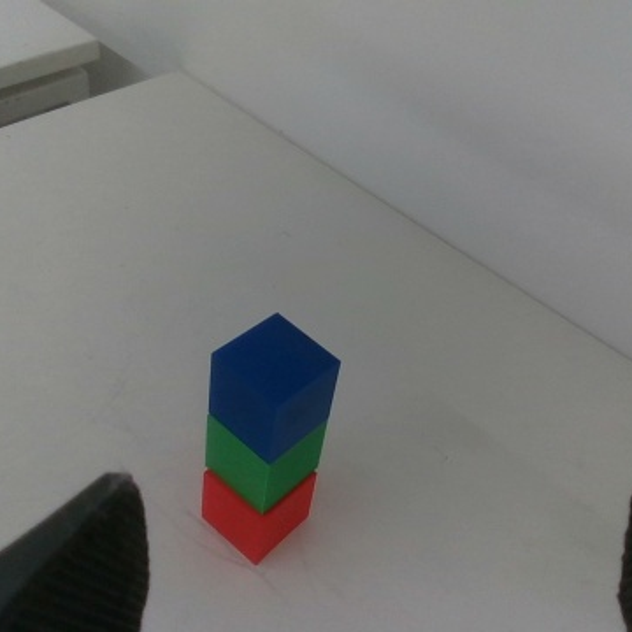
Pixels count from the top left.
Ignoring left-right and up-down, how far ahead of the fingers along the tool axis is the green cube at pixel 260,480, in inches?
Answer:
About 11.2 inches
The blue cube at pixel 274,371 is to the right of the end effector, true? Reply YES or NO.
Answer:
NO
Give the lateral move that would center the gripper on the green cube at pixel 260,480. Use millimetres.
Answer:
Left by 54 millimetres
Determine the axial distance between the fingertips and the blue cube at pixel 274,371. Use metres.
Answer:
About 0.279 metres
